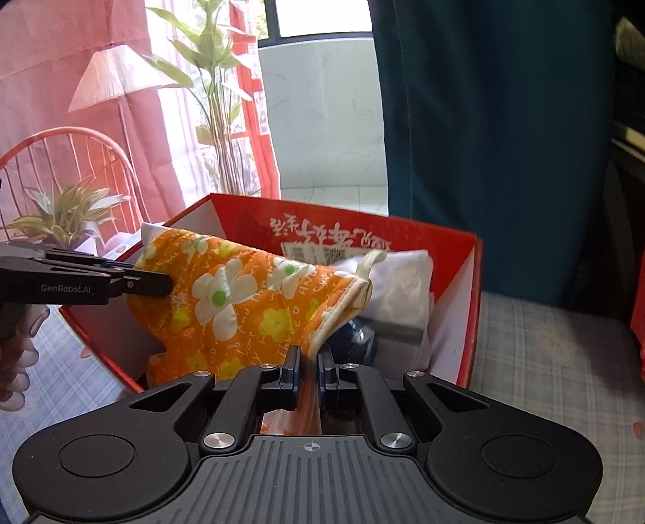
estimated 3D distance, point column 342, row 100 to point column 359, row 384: 1.897 m
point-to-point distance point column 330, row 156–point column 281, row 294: 1.879 m
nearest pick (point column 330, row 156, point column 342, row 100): Point column 342, row 100
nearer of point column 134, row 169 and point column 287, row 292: Point column 287, row 292
